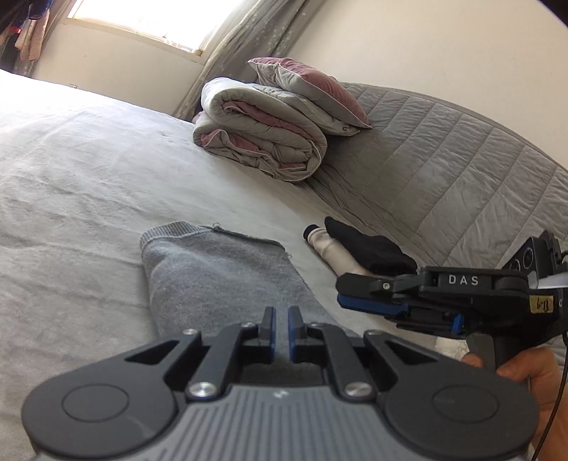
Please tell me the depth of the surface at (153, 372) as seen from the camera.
The surface at (153, 372) appears at a camera distance of 0.062 metres.
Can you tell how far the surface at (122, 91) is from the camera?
Looking through the camera, the surface at (122, 91) is about 1.592 metres away.
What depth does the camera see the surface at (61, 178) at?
The distance between the lens and the surface at (61, 178) is 0.263 metres.
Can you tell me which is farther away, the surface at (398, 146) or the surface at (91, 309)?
Ranking the surface at (398, 146) and the surface at (91, 309) by depth, the farther comes out as the surface at (398, 146).
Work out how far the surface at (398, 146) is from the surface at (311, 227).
The surface at (311, 227) lies at a distance from the surface at (398, 146) of about 0.616 metres.
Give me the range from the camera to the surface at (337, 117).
The distance from the camera to the surface at (337, 117) comes out to 0.966 metres.
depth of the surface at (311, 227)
From the lens, the surface at (311, 227) is about 0.528 metres away.
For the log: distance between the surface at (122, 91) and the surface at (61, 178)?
Taking depth into account, the surface at (122, 91) and the surface at (61, 178) are 2.034 metres apart.
